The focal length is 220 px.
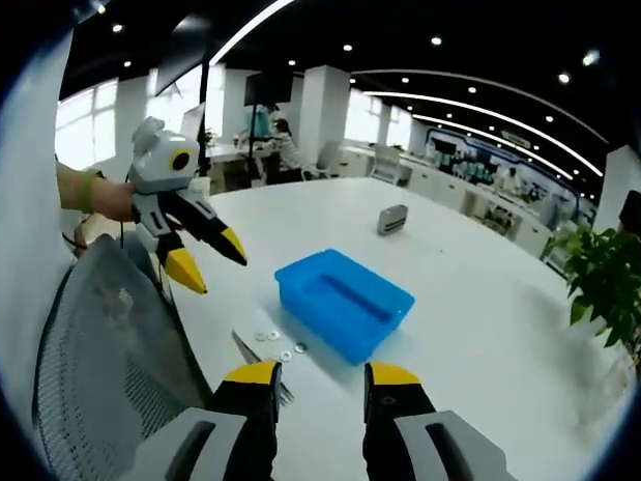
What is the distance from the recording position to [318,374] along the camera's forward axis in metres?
0.22

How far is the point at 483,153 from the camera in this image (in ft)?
12.84

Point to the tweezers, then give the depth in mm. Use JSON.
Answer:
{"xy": [244, 347], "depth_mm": 238}

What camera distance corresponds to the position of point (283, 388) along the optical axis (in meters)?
0.20

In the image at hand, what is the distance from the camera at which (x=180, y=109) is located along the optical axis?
2903 mm

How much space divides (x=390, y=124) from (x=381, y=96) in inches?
35.42

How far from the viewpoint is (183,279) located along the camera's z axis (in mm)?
169

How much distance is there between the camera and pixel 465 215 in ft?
8.34

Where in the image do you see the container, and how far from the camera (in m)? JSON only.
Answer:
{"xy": [344, 299], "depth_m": 0.334}

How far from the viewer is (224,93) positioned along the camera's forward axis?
10.822 ft

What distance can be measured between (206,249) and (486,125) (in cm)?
657.8

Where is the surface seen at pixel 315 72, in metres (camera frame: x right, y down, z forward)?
(-0.101, -3.310, 3.350)

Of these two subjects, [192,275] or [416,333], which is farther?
[416,333]

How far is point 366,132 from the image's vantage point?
5240mm

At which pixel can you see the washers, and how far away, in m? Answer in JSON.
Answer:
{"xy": [273, 336], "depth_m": 0.261}

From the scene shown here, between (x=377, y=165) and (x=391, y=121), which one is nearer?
(x=377, y=165)

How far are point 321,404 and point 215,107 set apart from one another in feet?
15.38

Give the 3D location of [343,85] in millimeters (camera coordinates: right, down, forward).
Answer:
(439, -3061, 3505)

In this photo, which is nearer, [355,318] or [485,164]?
[355,318]

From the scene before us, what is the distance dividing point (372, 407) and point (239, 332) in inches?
9.46
